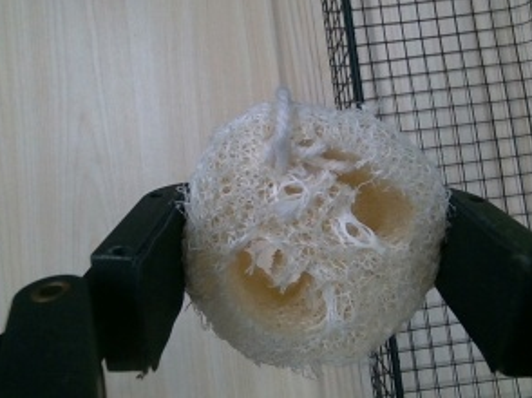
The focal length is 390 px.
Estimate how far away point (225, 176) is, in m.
0.071
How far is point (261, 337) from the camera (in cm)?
7.5
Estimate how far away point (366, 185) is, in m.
0.072
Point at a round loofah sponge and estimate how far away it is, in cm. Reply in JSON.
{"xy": [315, 203], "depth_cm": 7.3}
